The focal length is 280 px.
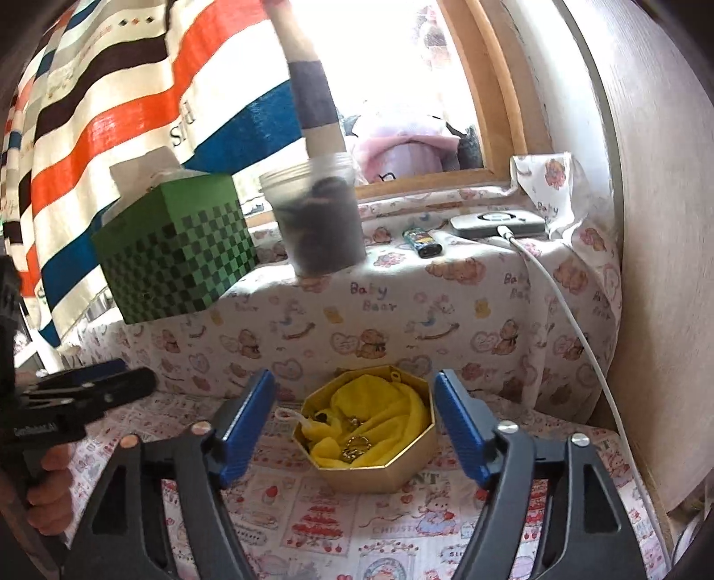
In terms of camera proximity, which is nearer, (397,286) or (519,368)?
(397,286)

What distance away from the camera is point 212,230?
25.8 cm

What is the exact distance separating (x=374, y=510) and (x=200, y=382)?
28.6 cm

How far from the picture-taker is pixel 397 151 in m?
0.350

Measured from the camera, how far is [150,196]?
0.189 metres

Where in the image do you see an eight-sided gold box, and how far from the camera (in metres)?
(383, 475), 0.162 metres

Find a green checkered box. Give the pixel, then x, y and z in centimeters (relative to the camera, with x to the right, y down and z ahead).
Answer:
[178, 254], at (-16.6, -4.3, 21.5)

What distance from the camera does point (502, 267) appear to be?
201 mm

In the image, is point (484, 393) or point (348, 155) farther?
point (484, 393)

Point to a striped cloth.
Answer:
[111, 98]

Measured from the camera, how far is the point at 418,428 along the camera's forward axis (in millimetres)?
194

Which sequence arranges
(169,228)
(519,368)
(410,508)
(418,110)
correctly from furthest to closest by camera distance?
(418,110) → (519,368) → (169,228) → (410,508)

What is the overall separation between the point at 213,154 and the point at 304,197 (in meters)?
0.173

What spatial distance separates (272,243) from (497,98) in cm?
36.8

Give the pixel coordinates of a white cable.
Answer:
(575, 330)

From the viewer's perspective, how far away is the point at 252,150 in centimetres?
25.6

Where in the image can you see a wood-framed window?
(495, 89)

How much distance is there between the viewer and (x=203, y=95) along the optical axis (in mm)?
204

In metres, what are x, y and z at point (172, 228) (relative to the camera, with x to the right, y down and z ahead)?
(-0.166, -0.066, 0.203)

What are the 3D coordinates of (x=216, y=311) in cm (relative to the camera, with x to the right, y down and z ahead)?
(-14.7, 1.1, 26.4)

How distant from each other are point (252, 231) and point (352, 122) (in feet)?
0.749

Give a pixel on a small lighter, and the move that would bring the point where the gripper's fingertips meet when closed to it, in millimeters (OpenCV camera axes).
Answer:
(419,241), offset (57, -90, 111)

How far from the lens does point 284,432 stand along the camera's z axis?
0.259 meters
